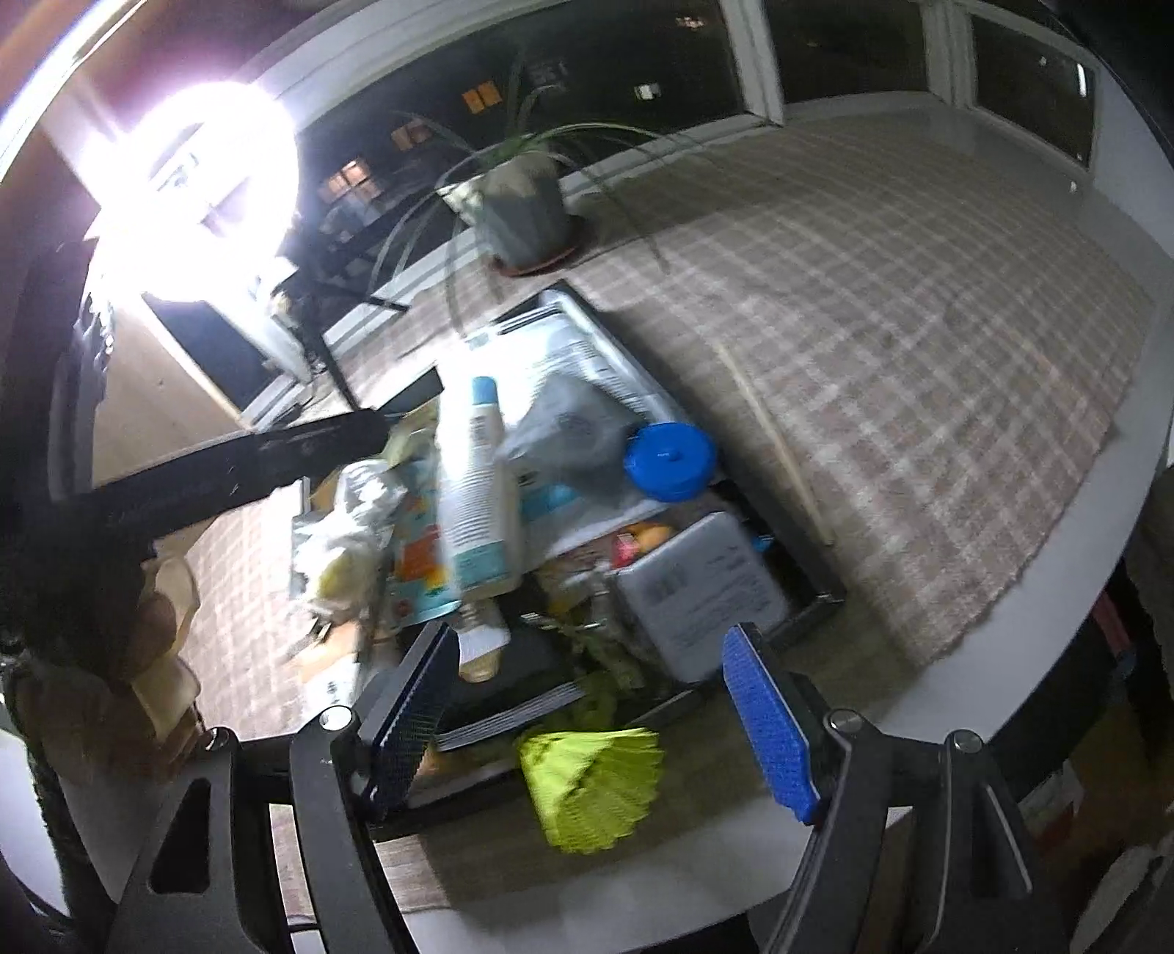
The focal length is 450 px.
Q1. How wide is the blue cap at (x=670, y=461), so I know how far to open the claw? Roughly is fine.
A1. Somewhere near 0.05 m.

Q2. If I'm looking through this camera, how far away is the blue cap at (x=670, y=461)? Roughly is fine.
A2. Looks like 0.25 m.

